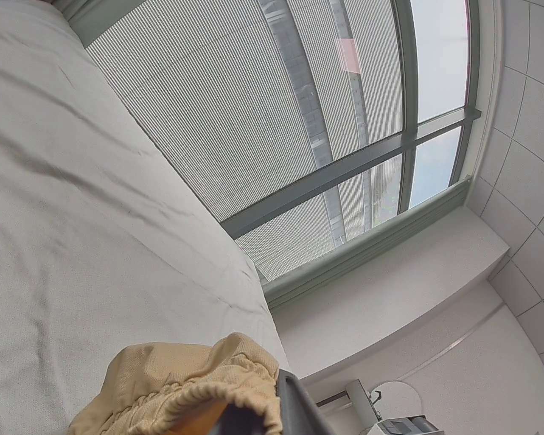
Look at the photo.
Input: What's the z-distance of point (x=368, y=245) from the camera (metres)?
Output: I'd estimate 2.04 m.
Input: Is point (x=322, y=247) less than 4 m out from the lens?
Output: Yes
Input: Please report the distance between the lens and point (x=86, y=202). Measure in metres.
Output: I'd say 0.36 m.
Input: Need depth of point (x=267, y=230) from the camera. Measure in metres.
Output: Somewhere near 1.67 m.
